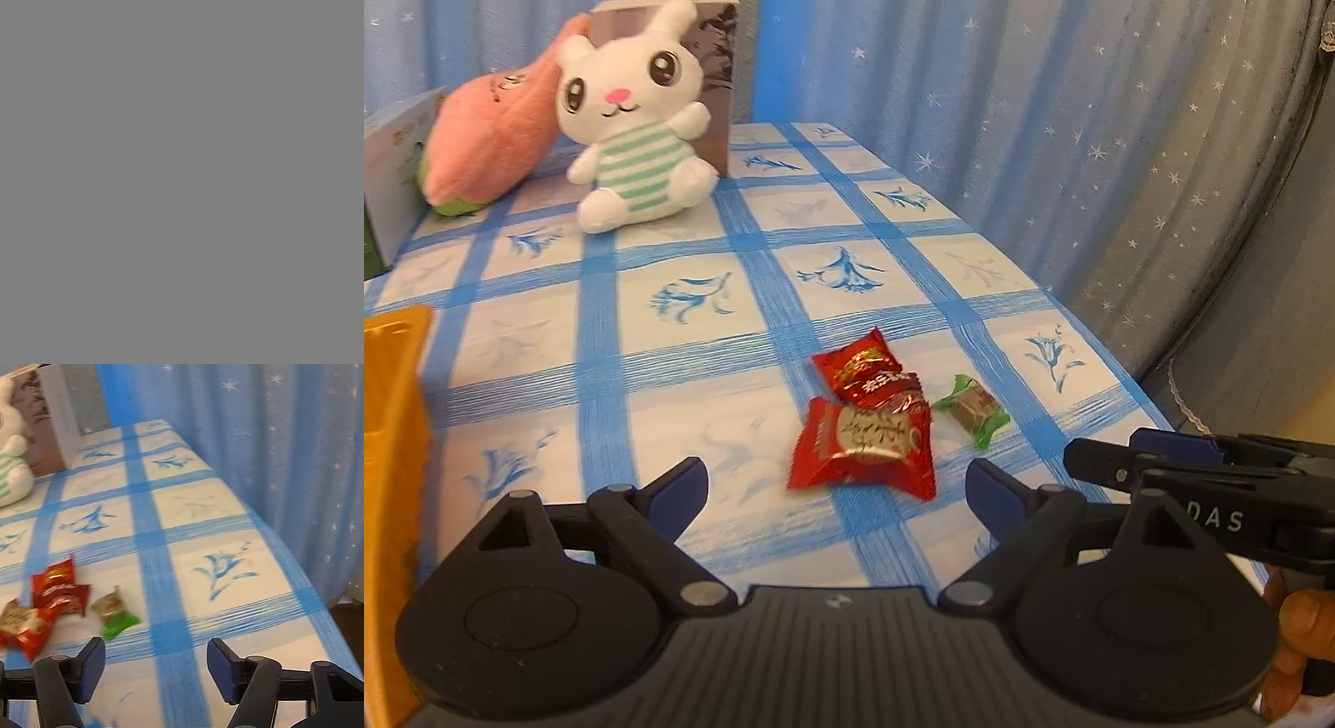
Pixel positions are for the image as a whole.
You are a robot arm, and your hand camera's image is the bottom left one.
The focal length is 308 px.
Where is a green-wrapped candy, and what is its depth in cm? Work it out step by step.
Location: (114, 612)
Edges: (100, 598), (123, 631)
Span in pixels = sqrt((123 - 100)**2 + (631 - 598)**2) = 40 px
Physical span ~ 3.1 cm
Depth = focal length * physical span / span in pixels = 308 * 3.1 / 40 = 23.9 cm
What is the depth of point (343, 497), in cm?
68.6
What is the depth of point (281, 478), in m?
0.630
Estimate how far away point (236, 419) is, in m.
0.583
